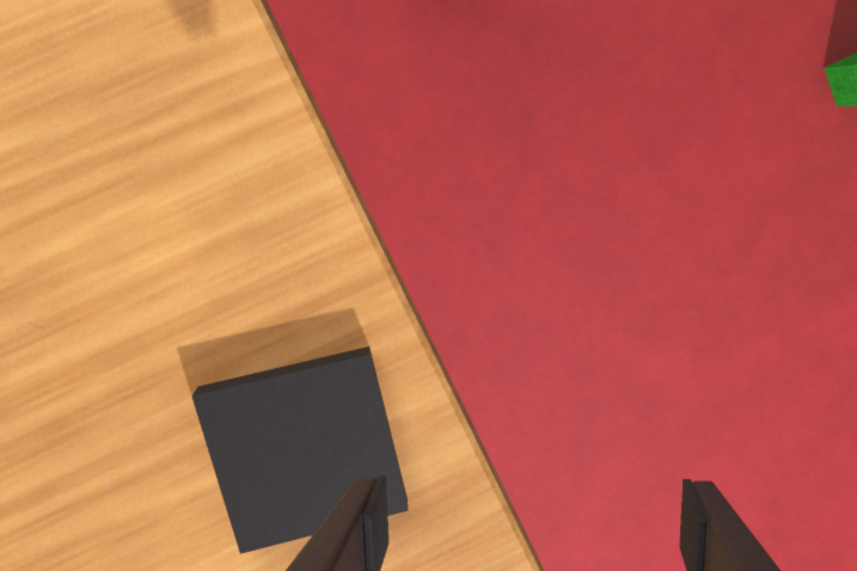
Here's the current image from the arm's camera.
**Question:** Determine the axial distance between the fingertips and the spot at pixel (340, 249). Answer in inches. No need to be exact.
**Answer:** 3 inches.

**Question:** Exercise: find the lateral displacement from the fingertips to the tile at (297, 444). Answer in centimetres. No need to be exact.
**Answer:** 7 centimetres left.

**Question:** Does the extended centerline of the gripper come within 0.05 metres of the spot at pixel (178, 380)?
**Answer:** No.

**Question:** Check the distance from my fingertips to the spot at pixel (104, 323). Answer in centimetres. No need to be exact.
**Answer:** 14 centimetres.

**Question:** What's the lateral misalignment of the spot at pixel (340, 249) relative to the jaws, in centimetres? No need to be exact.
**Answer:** 6 centimetres left.

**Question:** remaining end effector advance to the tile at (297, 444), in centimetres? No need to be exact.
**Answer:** 6 centimetres.

